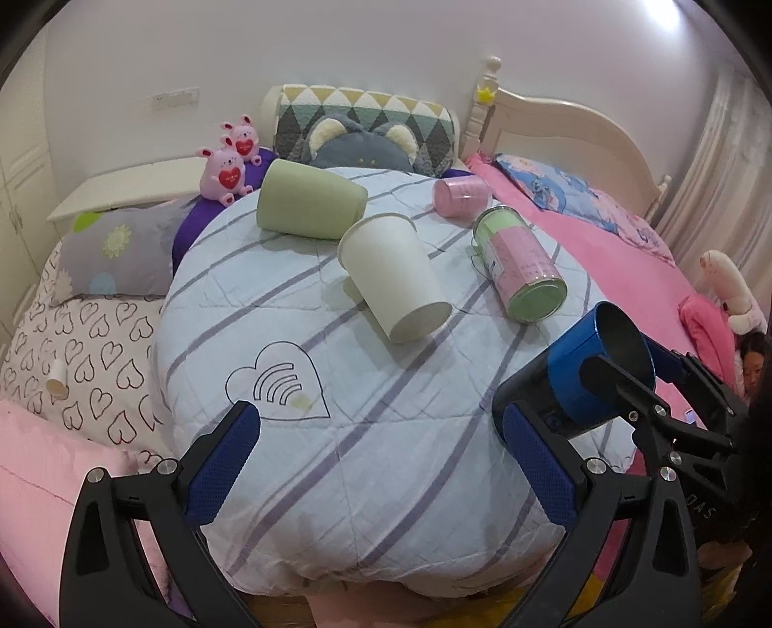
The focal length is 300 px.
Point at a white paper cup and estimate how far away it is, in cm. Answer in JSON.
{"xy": [381, 253], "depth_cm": 21.8}
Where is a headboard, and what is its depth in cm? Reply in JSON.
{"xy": [569, 136], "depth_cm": 108.5}
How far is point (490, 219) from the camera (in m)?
0.319
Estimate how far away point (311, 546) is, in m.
0.131
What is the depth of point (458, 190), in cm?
36.7
